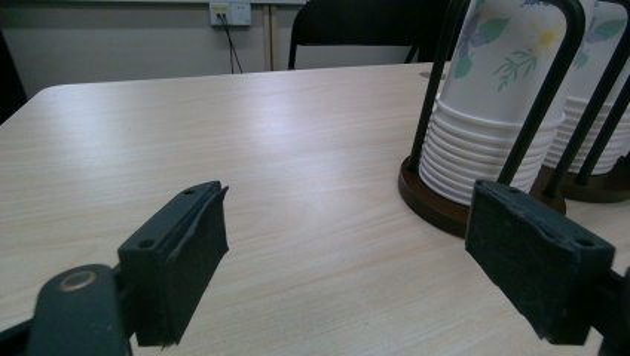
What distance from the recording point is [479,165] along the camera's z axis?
187mm

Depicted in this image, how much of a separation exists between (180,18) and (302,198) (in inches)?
53.82

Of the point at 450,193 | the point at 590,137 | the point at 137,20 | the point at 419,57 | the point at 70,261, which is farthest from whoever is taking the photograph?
the point at 137,20

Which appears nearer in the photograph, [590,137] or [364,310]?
[364,310]

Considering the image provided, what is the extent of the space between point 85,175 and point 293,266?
0.596 ft

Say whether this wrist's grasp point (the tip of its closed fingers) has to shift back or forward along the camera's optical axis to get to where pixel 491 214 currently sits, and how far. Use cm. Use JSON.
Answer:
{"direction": "back", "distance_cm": 2.7}

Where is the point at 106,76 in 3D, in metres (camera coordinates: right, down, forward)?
(-0.848, -0.415, 1.299)

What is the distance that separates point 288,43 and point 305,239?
1488 mm

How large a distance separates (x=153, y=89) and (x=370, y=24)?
0.786m

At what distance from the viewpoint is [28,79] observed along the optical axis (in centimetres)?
121.4

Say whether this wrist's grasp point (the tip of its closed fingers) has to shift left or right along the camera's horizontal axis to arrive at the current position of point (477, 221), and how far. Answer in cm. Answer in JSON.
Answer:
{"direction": "right", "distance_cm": 3.7}

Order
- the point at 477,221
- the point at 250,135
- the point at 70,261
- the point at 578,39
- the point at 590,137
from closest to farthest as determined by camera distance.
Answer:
the point at 477,221, the point at 578,39, the point at 70,261, the point at 590,137, the point at 250,135

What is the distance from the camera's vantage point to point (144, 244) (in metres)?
0.065

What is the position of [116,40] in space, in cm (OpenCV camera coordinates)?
(-77.7, -53.9, 125.2)

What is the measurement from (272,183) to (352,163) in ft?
0.231

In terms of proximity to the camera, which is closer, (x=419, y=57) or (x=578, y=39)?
(x=578, y=39)

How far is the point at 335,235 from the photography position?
0.194 m

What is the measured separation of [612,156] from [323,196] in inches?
8.40

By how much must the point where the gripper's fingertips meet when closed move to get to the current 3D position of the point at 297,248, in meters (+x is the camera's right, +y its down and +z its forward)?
(-0.019, 0.033, 0.070)

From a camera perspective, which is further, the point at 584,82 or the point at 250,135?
the point at 250,135

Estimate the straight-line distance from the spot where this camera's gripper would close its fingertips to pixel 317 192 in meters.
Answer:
0.118

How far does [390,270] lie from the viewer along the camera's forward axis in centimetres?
17.2

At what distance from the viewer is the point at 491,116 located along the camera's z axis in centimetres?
17.4

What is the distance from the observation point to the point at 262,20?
4.645ft

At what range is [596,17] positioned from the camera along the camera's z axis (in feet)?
0.673

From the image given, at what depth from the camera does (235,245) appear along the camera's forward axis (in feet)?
0.606

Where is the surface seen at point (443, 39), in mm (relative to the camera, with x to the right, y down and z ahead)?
(74, -81, 186)
